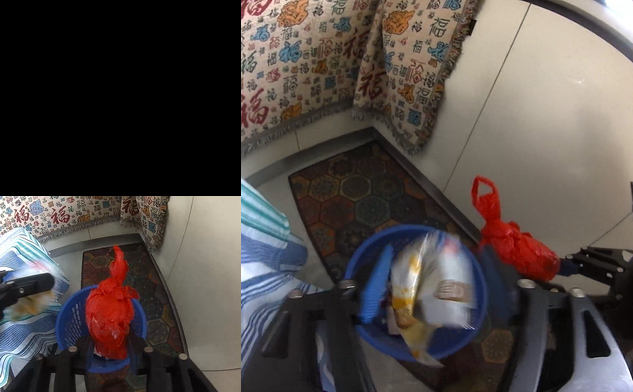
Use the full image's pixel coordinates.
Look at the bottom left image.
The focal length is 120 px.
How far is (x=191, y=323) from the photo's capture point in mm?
339

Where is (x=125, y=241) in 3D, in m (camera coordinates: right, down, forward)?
(0.038, -0.372, 0.770)

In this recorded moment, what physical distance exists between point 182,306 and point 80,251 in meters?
0.740

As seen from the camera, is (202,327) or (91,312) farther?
(202,327)

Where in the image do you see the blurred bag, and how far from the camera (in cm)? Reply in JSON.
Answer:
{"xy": [31, 305], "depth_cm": 23.3}

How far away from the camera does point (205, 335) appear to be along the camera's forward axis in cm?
26.1

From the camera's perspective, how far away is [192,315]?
0.331 metres

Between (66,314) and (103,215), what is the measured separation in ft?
1.885

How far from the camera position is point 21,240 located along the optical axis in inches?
8.05

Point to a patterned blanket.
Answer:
[66,199]

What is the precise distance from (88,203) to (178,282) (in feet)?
1.927

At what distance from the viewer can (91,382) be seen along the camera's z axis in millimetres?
379

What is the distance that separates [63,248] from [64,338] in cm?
66.5

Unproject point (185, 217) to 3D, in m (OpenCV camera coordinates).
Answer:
(0.198, -0.222, 0.249)

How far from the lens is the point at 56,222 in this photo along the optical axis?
509mm

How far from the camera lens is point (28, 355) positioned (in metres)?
0.206

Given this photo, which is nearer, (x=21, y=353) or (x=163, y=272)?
(x=21, y=353)

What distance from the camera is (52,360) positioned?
0.064 metres

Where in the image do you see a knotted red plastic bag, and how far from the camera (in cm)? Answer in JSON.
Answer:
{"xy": [110, 313], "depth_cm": 10.5}

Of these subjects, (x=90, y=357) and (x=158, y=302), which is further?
(x=158, y=302)
